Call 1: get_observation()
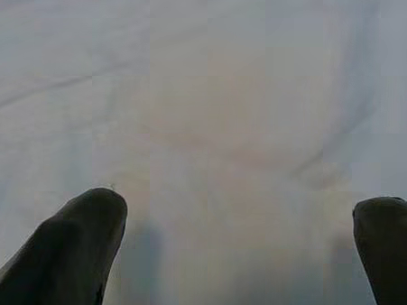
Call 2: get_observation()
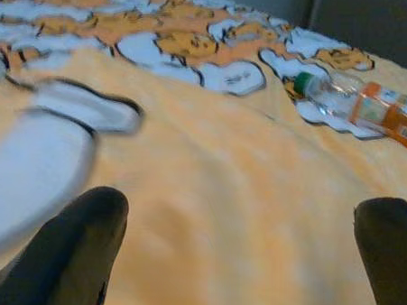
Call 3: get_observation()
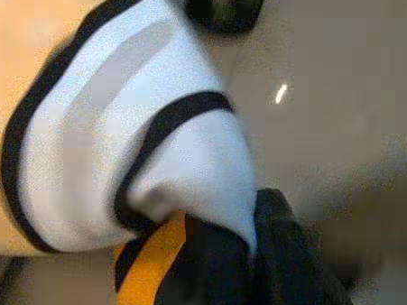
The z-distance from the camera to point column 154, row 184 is 7.3 cm.
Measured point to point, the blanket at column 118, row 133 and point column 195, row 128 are 1.7 cm apart.
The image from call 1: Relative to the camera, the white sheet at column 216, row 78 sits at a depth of 15.1 cm.
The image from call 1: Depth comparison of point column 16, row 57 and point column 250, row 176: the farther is point column 16, row 57.
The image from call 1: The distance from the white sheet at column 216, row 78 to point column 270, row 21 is 3.4 cm.
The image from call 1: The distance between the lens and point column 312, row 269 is 12.0 cm.
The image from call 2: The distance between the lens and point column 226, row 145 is 24.8 cm.
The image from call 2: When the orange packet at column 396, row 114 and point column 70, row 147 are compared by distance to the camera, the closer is point column 70, row 147.
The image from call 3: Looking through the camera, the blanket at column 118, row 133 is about 7.8 cm away.
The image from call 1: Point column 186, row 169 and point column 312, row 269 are 5.7 cm apart.
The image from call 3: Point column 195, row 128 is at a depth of 7.2 cm.
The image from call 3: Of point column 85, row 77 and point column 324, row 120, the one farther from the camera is point column 324, row 120.
